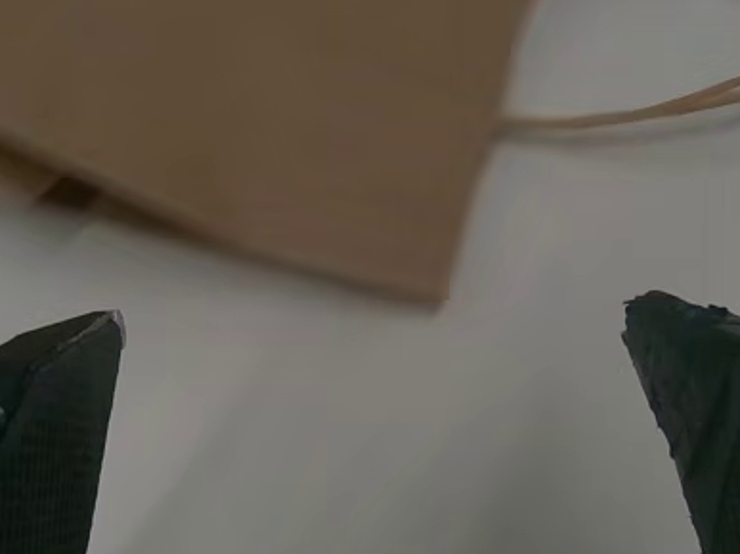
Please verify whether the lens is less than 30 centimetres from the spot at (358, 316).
yes
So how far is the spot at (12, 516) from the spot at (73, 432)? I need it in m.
0.016 metres
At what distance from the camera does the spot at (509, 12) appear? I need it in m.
0.219 metres
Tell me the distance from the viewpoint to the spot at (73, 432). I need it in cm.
8.0 centimetres
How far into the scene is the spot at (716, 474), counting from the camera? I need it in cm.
8.2 centimetres
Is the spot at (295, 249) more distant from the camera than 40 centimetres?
no
